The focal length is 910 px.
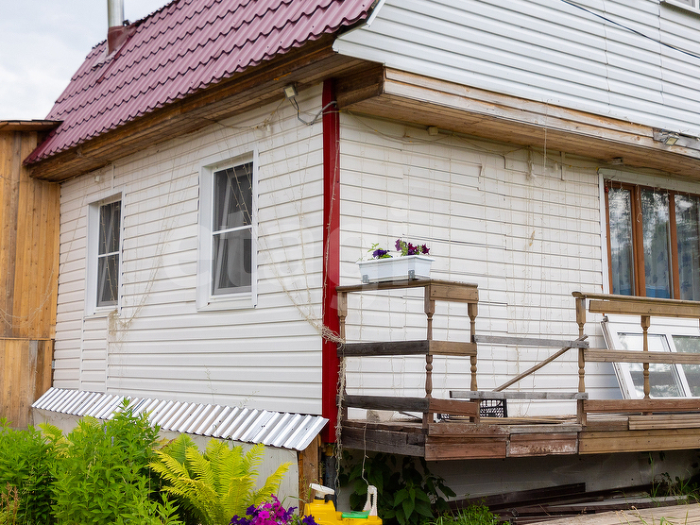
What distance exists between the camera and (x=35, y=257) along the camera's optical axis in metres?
10.5

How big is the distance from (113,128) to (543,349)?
459 cm

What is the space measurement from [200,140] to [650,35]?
4.35 m

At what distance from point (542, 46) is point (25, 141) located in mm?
6163

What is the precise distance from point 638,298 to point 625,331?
160cm

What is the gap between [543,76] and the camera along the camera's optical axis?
777 centimetres

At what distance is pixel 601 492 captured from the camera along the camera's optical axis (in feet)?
27.2

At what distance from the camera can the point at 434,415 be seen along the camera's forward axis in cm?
617

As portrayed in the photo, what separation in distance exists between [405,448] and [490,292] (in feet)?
6.93

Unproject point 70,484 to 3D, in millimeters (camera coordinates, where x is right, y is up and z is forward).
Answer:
(-1814, -1439, 5836)

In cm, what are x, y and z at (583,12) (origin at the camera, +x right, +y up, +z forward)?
(207, 223, 824)

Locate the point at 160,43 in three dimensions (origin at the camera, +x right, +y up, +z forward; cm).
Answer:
(-212, 244, 999)

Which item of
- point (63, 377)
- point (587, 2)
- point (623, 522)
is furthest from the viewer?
point (63, 377)

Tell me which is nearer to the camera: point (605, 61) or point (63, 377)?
point (605, 61)

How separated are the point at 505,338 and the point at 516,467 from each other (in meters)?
1.67

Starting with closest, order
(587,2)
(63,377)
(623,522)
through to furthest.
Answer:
(623,522), (587,2), (63,377)

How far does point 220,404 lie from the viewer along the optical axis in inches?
307

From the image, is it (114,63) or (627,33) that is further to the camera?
(114,63)

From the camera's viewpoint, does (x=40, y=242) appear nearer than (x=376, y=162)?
No

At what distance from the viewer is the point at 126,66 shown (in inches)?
405

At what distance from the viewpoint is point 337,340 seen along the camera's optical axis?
21.9ft

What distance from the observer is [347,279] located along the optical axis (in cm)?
685

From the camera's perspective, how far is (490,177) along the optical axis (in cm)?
796
